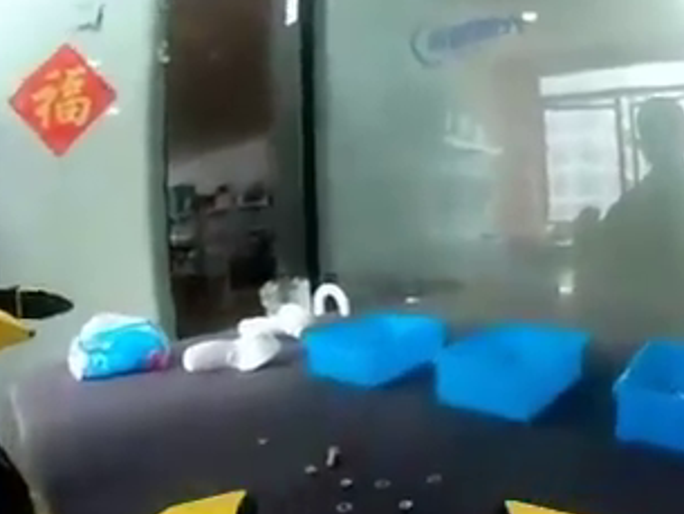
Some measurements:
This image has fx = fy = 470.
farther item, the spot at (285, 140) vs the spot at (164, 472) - The spot at (285, 140).
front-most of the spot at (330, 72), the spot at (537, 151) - The spot at (537, 151).
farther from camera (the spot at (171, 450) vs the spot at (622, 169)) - The spot at (622, 169).
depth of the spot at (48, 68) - 147.8 centimeters.
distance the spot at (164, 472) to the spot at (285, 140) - 87.9 centimeters.
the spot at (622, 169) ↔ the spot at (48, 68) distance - 188.1 centimeters.
